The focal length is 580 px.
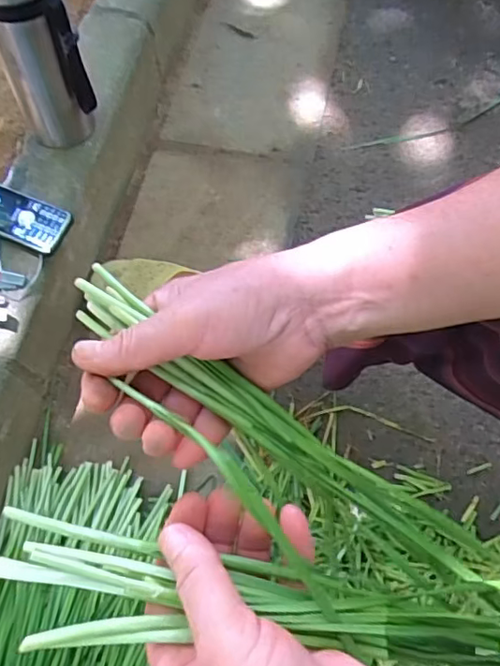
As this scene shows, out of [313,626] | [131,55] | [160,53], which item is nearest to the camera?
[313,626]

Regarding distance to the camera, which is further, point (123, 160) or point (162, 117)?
point (162, 117)

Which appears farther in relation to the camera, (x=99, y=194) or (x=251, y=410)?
(x=99, y=194)

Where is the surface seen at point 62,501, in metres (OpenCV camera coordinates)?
(-0.209, 0.187, 0.649)

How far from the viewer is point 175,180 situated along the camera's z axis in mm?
849

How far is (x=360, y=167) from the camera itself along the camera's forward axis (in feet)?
2.763

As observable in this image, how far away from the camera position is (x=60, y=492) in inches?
25.85

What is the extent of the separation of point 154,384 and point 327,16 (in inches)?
34.78

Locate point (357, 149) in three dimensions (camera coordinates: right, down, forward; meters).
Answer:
(0.160, -0.274, 0.854)

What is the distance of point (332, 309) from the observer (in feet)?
0.948

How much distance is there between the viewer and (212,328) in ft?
0.911

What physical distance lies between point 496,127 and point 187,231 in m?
0.485

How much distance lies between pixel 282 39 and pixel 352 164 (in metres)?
0.270

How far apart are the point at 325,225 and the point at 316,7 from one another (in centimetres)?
44.2

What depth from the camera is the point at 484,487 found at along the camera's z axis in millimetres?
668

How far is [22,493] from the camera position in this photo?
25.75 inches

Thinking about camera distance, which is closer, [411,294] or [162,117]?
[411,294]

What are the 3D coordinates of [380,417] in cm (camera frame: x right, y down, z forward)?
(15.6, 10.0, 70.2)

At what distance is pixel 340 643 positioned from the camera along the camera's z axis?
0.861 feet

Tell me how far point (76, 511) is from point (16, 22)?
507 millimetres

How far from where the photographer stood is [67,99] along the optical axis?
0.649m

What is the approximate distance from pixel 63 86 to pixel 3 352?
30.0 cm

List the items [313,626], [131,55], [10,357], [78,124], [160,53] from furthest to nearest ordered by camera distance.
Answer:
[160,53]
[131,55]
[78,124]
[10,357]
[313,626]
